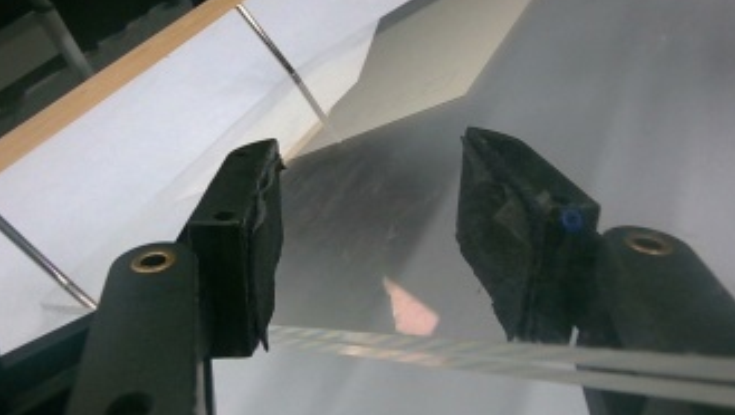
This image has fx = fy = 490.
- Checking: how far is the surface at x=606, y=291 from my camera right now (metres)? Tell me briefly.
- About 0.068 m from the camera.
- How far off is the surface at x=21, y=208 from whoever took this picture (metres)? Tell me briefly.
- 0.321 m, roughly.
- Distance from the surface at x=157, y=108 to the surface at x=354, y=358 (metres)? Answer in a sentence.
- It's about 0.288 m.
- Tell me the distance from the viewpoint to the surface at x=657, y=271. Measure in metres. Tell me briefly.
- Maybe 0.066 m.
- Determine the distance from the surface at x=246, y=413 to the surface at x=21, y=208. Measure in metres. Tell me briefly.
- 0.241 m
